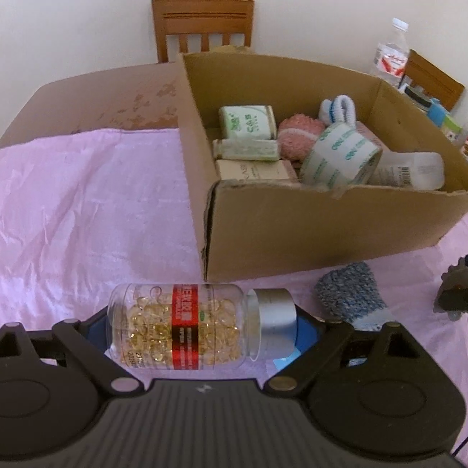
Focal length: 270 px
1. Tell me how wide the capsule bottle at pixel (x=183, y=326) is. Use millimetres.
40 mm
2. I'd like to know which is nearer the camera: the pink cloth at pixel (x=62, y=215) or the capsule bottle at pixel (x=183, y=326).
The capsule bottle
